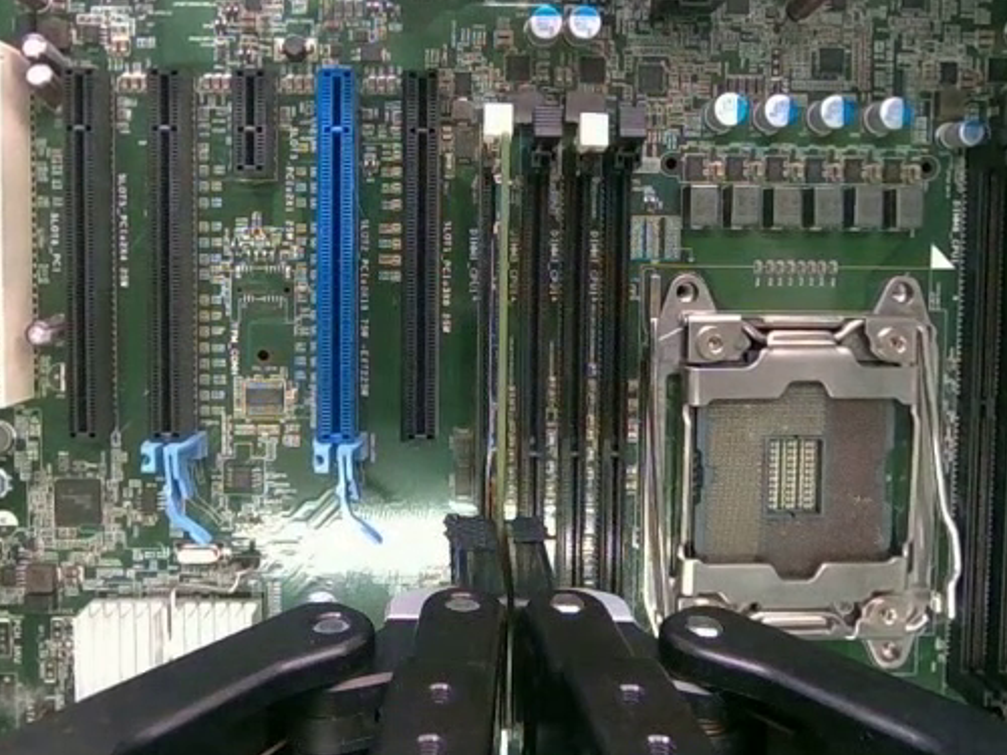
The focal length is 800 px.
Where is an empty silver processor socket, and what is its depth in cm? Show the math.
Position in the image: (794, 456)
Edges: (643, 468), (943, 472)
Span in the image = √((943 − 643)² + (472 − 468)²) = 300 px
Real span ≈ 7.7 cm
Depth = focal length × real span / span in the image = 800 × 7.7 / 300 = 20.5 cm
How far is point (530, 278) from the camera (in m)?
0.200
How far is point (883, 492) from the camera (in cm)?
20.3
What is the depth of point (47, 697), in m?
0.203
